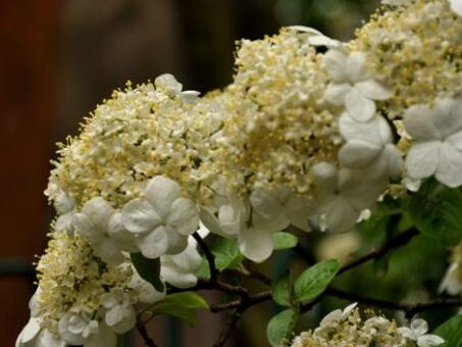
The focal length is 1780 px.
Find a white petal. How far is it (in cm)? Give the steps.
Position in the image: (453, 166)
Edges: (448, 145), (456, 186)
Span in pixels = √((456 − 448)² + (186 − 145)²) = 42 px
Physical span ≈ 1.5 cm
Depth = focal length × physical span / span in pixels = 1780 × 1.5 / 42 = 63.6 cm
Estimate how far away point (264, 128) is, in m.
0.633
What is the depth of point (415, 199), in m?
0.715
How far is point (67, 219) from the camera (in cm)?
69.0
